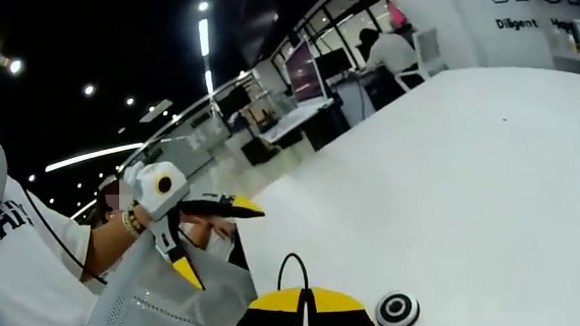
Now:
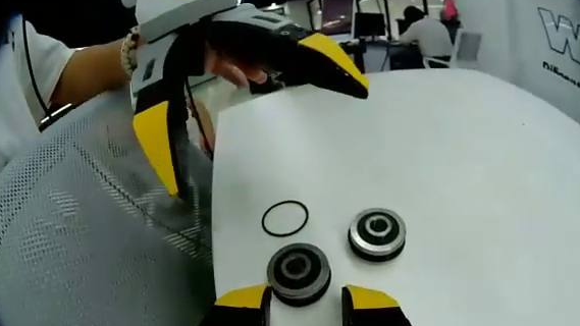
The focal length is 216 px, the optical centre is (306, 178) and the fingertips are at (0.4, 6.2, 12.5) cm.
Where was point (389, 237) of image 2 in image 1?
[405, 314]
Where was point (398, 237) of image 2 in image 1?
[412, 311]
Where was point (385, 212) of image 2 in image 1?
[399, 293]
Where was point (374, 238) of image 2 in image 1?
[394, 317]
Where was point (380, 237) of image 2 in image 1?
[398, 316]
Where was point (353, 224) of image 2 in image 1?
[377, 309]
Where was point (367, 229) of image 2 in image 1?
[387, 312]
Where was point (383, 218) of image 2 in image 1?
[398, 299]
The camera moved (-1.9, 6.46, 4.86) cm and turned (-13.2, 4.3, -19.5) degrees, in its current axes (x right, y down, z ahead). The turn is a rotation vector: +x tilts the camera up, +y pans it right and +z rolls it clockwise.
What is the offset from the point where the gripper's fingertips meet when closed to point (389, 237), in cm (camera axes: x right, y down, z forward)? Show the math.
In image 1: (405, 314)
Lens distortion: too large to triangulate
Depth by eye ≈ 13.7 cm
Right of the camera ≈ 5.7 cm
Down from the camera ≈ 4.1 cm
Offset = (right, down, depth) − fingertips = (5.7, 4.1, 13.7) − (0.4, 6.2, 12.5) = (5.3, -2.1, 1.2) cm
Between the fingers? no
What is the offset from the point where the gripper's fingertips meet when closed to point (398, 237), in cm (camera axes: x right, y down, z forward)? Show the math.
In image 1: (412, 311)
Lens distortion: too large to triangulate
Depth by eye ≈ 13.6 cm
Right of the camera ≈ 6.3 cm
Down from the camera ≈ 4.1 cm
Offset = (right, down, depth) − fingertips = (6.3, 4.1, 13.6) − (0.4, 6.2, 12.5) = (5.9, -2.1, 1.1) cm
Between the fingers? no
